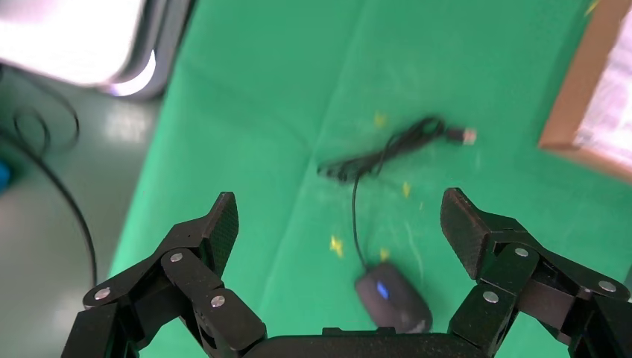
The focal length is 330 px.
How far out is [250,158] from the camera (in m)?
0.340

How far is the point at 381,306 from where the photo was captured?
13.71 inches

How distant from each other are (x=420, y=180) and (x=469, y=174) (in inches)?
2.34

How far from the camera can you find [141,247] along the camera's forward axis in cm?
34.1

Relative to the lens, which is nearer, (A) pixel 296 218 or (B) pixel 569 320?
(B) pixel 569 320

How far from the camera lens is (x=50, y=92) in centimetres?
31.7

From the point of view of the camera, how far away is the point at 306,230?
0.359 meters

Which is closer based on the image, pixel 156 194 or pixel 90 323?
pixel 90 323

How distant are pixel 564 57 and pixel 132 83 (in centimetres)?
47.0

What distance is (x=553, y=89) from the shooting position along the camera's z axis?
37.0cm

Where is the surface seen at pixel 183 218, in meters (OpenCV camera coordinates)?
(-0.142, 0.038, 0.341)

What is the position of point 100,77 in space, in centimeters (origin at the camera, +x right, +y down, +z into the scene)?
(-21.1, -10.2, 31.2)

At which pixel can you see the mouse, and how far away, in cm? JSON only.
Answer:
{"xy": [393, 297], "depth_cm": 34.8}

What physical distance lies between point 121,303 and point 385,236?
0.314 metres

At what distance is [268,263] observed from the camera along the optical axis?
1.181 ft

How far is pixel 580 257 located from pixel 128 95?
21.96 inches

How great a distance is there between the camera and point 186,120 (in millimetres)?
327
